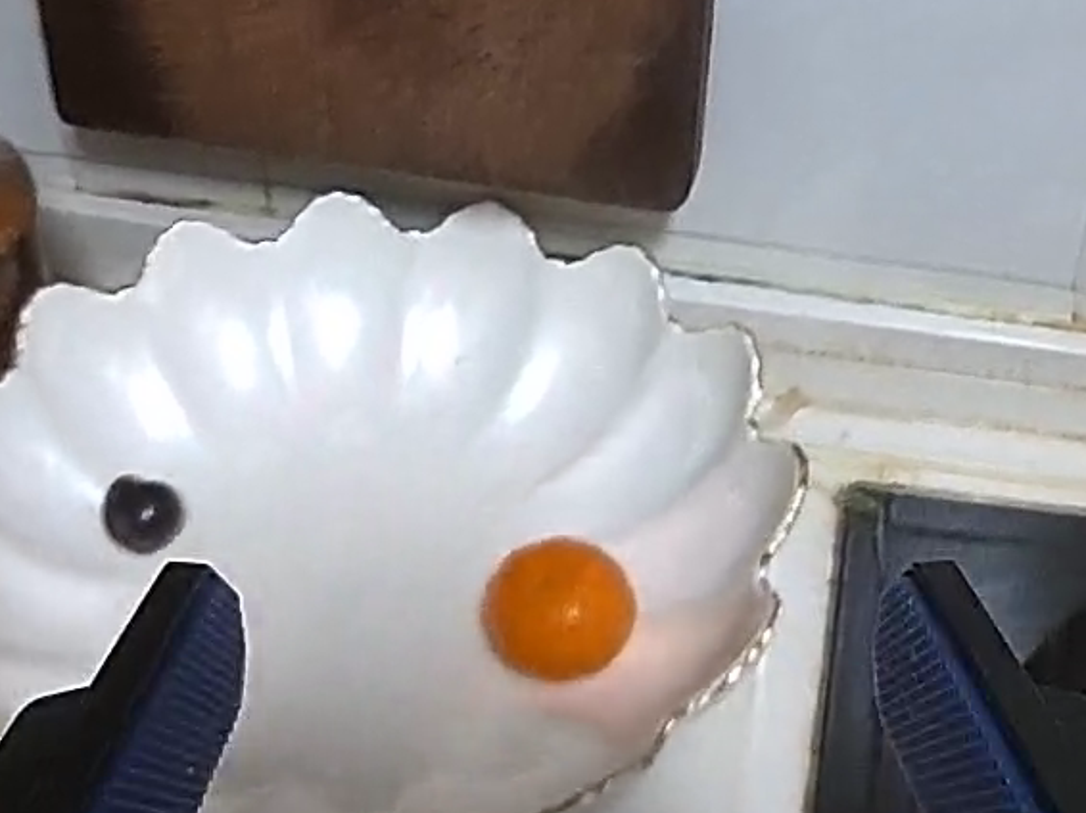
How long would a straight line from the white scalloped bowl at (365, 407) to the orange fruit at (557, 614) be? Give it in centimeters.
14.5
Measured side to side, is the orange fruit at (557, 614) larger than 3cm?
Yes.
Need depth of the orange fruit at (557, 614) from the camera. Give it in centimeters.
33.7
